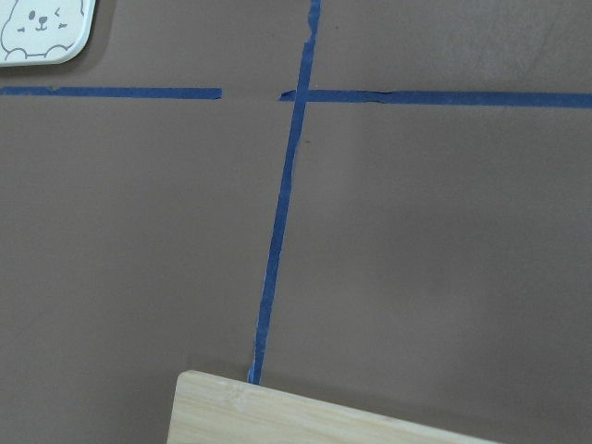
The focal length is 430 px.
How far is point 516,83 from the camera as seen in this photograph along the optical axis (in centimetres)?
29.7

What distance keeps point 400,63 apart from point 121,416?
1.182 feet

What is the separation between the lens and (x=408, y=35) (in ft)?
1.068

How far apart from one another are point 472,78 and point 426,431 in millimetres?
243

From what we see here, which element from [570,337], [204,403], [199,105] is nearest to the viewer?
[570,337]

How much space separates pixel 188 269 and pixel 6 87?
30.4cm

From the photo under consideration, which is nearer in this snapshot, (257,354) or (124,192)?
(257,354)

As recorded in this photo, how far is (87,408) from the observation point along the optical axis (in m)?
0.364

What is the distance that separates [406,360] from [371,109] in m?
0.184

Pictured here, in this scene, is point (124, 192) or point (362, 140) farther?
point (124, 192)

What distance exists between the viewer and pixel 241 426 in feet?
0.997

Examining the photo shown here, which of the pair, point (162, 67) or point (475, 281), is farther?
point (162, 67)

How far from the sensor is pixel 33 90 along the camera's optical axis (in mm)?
441

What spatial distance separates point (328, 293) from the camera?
0.316 metres

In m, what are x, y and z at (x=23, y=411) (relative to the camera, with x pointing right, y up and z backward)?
(-0.247, -0.172, -0.384)

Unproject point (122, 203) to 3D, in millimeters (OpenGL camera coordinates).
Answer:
(-157, 15, -385)

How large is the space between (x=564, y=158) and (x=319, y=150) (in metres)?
0.168

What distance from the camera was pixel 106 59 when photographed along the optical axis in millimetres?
416

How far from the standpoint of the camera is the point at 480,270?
0.939 ft

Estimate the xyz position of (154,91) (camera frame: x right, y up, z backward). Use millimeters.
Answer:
(-131, 119, -392)

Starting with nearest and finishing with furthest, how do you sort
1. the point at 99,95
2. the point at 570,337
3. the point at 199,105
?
the point at 570,337 → the point at 199,105 → the point at 99,95

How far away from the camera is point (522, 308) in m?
0.276

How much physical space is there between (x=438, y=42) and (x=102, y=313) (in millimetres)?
353
